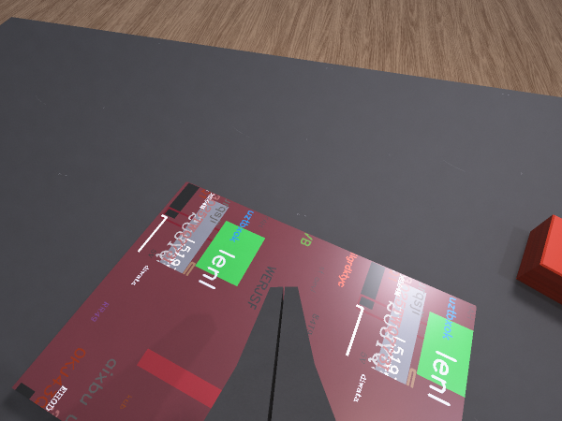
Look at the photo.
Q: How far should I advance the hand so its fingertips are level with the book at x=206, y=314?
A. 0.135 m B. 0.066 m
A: B
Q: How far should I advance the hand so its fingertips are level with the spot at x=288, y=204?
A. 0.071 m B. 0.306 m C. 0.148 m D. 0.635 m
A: C
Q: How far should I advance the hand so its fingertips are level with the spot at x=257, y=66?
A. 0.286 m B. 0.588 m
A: A
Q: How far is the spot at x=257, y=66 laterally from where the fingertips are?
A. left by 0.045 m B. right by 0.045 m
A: A
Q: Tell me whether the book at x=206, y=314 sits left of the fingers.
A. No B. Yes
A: B
